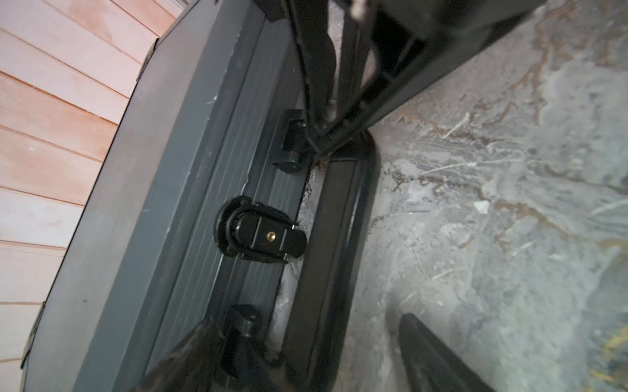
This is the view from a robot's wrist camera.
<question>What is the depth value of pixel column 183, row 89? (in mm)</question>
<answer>Somewhere near 114 mm.</answer>
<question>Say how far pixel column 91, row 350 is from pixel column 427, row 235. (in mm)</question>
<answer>That's roughly 158 mm.</answer>
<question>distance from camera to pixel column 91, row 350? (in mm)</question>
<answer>The depth is 90 mm.</answer>
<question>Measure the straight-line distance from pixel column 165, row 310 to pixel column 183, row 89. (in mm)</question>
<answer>Roughly 101 mm in a straight line.</answer>
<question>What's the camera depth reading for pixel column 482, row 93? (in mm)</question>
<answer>Its depth is about 117 mm.</answer>
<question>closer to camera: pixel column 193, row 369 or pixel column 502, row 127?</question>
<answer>The closer one is pixel column 193, row 369.</answer>
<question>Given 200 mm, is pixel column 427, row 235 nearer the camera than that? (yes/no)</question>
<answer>Yes</answer>
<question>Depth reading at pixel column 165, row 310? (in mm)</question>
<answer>100 mm from the camera.</answer>
